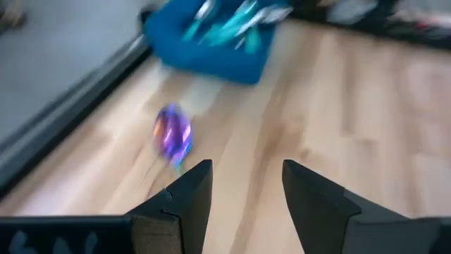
How far is the deeper teal handle at <192, 32> beyond where the jaws currently end, along the gripper axis?
a: 22.6 centimetres b: 36.1 centimetres
b
Looking through the wrist camera, do I go up or down to face the deeper teal handle at <192, 32> head-on?
a: up b: down
a
How much lateral travel brings the tool tip in line with the deeper teal handle at <192, 32>?
a: right by 7.7 centimetres b: left by 7.7 centimetres
b
